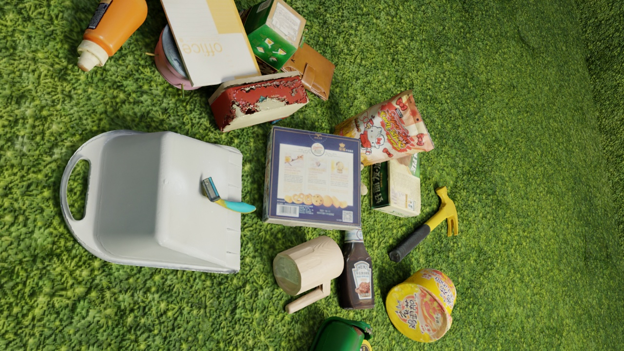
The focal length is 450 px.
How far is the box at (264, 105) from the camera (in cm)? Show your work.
Edges: (211, 110), (304, 87)
Actual span ~ 17.3 cm
Span in the image = sqrt((304 - 211)**2 + (110 - 87)**2) = 96 px
Distance = focal length * actual span / span in the image = 450 * 17.3 / 96 = 81.1 cm
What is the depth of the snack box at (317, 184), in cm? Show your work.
Edges: (311, 131), (311, 227)
Actual span ~ 18.3 cm
Span in the image = 227 - 131 = 96 px
Distance = focal length * actual span / span in the image = 450 * 18.3 / 96 = 85.8 cm
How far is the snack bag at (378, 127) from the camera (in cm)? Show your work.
Edges: (334, 133), (414, 99)
Actual span ~ 18.2 cm
Span in the image = sqrt((414 - 334)**2 + (133 - 99)**2) = 87 px
Distance = focal length * actual span / span in the image = 450 * 18.2 / 87 = 94.1 cm
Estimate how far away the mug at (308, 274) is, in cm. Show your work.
Edges: (278, 285), (343, 257)
Actual span ~ 13.0 cm
Span in the image = sqrt((343 - 278)**2 + (285 - 257)**2) = 71 px
Distance = focal length * actual span / span in the image = 450 * 13.0 / 71 = 82.4 cm
